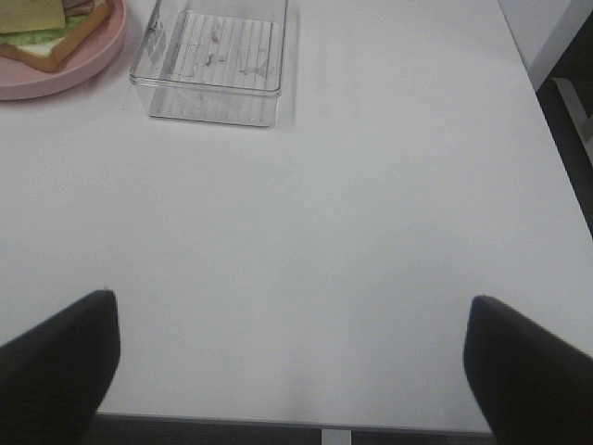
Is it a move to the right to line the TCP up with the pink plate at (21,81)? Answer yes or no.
no

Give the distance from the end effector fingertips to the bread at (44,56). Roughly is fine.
roughly 43 centimeters

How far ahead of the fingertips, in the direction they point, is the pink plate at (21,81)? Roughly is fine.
roughly 36 centimeters

